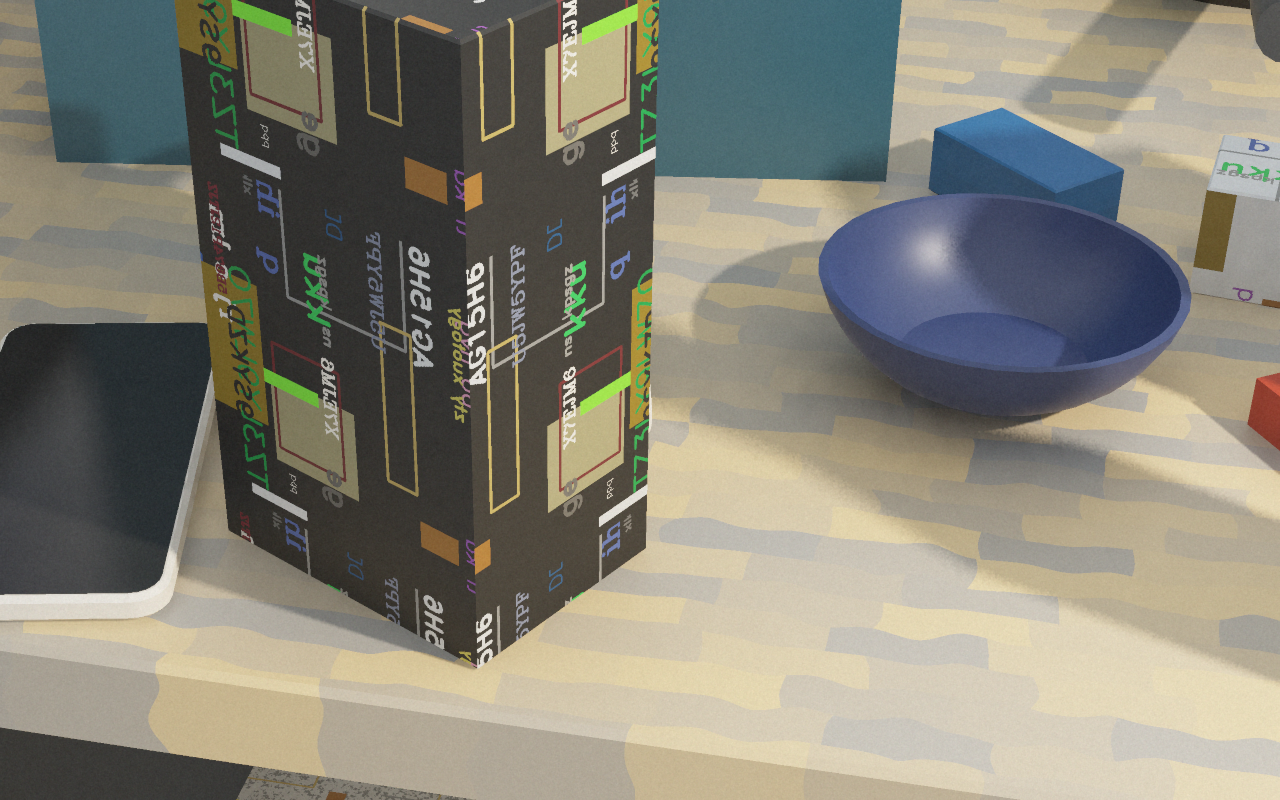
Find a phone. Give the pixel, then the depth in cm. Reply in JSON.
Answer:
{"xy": [99, 465], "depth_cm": 60.2}

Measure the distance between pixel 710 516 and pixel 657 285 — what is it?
132 millimetres

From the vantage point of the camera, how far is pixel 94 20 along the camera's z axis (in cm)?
75.3

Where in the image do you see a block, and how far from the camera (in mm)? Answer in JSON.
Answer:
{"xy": [1021, 164], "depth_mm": 738}

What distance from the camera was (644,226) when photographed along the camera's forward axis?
531mm

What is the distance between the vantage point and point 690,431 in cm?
63.7

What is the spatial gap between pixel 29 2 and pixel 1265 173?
0.51 metres

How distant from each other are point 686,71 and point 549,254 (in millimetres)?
271

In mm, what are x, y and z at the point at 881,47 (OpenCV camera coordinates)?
(84, -123, 753)

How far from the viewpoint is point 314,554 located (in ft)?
1.86

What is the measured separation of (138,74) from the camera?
76.3cm

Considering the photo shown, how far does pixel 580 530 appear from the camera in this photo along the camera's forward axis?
0.56m

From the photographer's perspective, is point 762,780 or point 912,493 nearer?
point 762,780

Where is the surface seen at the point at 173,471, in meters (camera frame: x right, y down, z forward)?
(-0.130, 0.020, 0.600)

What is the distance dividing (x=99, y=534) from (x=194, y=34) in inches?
5.65

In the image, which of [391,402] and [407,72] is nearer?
[407,72]

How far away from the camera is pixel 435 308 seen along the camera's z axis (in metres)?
0.49

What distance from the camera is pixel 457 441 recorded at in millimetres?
508

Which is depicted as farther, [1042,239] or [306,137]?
[1042,239]
